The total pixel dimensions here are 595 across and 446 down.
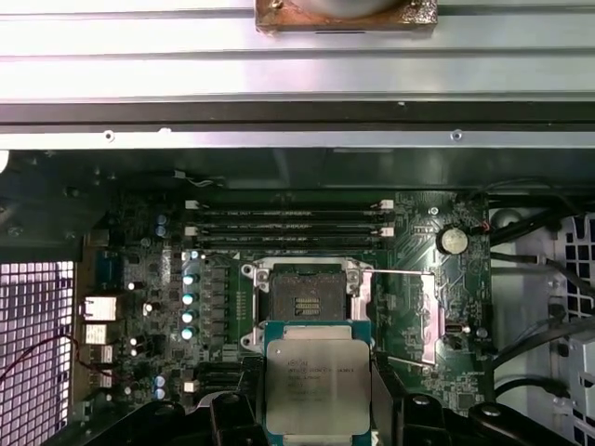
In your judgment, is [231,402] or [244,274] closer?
[231,402]

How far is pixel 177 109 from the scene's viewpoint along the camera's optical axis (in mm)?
145

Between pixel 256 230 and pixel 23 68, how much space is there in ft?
0.83

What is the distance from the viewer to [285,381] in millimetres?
151

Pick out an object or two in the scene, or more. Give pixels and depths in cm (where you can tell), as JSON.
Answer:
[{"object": "cpu cover", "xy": [430, 321]}, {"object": "thin metal lever", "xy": [414, 271], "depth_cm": 28.7}]

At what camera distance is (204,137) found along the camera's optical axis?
145 millimetres

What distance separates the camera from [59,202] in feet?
0.66

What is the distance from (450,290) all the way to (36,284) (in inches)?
11.19

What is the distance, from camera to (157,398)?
276mm

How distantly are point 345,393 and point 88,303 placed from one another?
0.20 meters

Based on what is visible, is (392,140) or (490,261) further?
(490,261)

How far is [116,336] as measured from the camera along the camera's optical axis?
0.907 ft

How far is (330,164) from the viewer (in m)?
0.22

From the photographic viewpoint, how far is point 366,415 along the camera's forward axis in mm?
149

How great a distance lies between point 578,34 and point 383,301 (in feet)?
0.94

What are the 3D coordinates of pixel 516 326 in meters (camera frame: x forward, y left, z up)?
(0.296, -0.179, -0.081)

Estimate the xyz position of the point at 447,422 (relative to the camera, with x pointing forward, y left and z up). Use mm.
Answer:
(108, -45, -58)

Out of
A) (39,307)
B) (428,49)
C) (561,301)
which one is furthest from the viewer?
(428,49)
